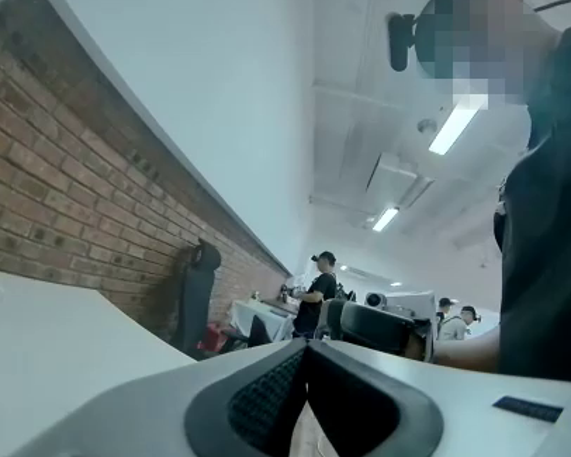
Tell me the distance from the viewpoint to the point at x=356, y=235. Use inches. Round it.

Approx. 198 in.

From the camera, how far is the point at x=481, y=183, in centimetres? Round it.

Approx. 262 cm.

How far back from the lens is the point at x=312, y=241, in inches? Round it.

Approx. 210 in.

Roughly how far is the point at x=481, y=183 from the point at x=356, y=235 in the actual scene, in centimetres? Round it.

Approx. 295 cm.

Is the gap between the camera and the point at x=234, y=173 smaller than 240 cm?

Yes.

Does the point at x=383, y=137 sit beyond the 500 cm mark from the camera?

No.

